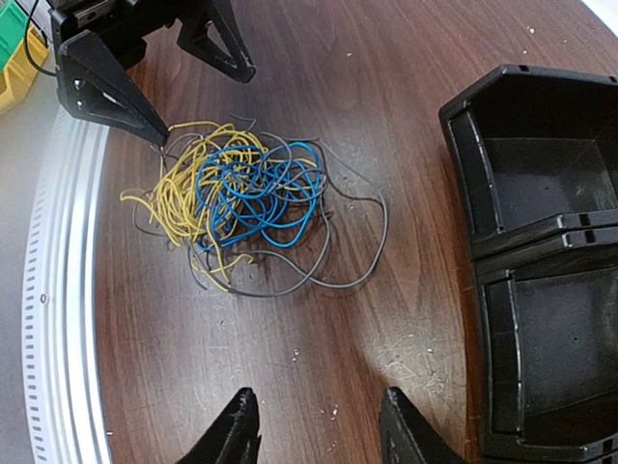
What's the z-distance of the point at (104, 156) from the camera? That's 31.2 cm.
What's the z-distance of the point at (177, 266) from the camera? That's 24.9 cm.
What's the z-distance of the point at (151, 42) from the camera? That's 38.2 cm.
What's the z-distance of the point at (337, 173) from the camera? That's 25.5 cm.
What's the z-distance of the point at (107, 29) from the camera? That's 14.4 cm.
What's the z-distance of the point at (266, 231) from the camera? That's 24.6 cm.
